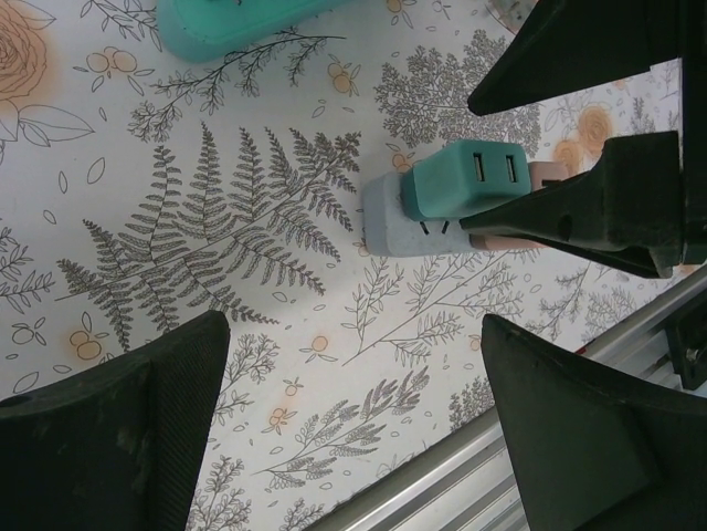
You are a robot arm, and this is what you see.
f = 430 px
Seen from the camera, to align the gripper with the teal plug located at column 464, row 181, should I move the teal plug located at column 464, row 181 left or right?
Left
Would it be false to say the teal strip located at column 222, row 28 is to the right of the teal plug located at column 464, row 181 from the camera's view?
Yes
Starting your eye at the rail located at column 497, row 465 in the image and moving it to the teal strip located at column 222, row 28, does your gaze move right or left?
Left
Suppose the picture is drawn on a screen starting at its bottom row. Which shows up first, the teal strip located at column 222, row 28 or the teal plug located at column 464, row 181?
The teal plug
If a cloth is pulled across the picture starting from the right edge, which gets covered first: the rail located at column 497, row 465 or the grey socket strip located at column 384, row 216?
The rail
